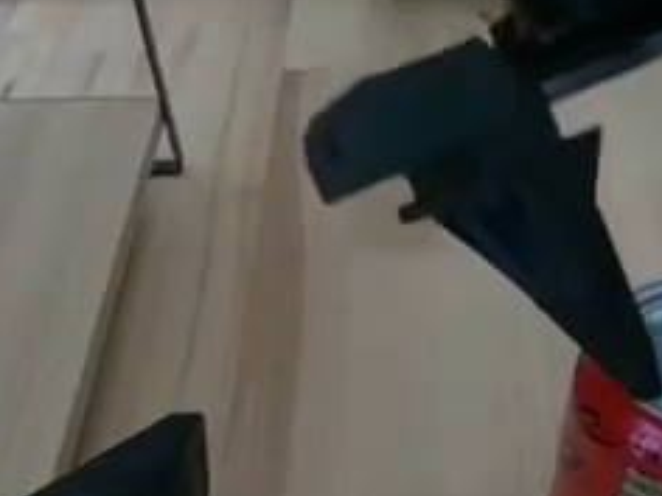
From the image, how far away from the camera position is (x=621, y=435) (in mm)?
236

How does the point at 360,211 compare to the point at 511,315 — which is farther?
the point at 360,211

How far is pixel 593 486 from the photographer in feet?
0.84

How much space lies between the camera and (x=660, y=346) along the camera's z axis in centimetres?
24.1

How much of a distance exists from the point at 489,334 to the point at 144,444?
32.5 cm

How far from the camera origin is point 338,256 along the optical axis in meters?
0.45

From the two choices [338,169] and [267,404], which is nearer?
[338,169]

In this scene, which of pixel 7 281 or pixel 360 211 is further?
pixel 360 211

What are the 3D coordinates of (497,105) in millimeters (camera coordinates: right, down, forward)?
(35, -29, 187)

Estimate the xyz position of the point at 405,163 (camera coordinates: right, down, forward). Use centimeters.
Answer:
(1.5, -1.7, 18.4)

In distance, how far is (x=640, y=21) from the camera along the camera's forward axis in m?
0.21

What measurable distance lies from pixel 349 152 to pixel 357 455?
7.86 inches

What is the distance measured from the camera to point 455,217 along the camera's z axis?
0.23 meters

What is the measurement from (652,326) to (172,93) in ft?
1.23

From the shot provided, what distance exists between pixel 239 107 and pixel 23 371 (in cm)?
23.4

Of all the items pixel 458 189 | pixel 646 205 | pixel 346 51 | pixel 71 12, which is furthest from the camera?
pixel 71 12

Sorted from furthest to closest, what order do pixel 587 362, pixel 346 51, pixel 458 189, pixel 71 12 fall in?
1. pixel 71 12
2. pixel 346 51
3. pixel 587 362
4. pixel 458 189

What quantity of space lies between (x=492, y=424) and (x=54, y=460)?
0.17 metres

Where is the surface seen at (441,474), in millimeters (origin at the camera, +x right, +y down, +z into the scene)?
(45, 91, 357)

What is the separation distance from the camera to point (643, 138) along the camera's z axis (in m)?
0.49

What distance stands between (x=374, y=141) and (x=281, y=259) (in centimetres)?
27.0

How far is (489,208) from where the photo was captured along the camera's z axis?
0.22 metres

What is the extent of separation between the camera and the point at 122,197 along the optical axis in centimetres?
42.5
